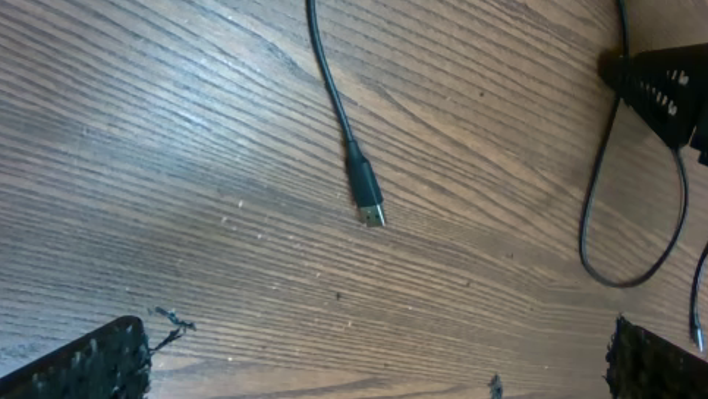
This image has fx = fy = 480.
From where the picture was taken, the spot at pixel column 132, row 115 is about twenty-one centimetres away.
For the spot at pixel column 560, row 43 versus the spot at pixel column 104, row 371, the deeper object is the spot at pixel column 560, row 43.
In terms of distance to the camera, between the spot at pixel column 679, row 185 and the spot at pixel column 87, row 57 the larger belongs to the spot at pixel column 679, row 185.
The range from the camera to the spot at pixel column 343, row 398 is twenty-nine centimetres.
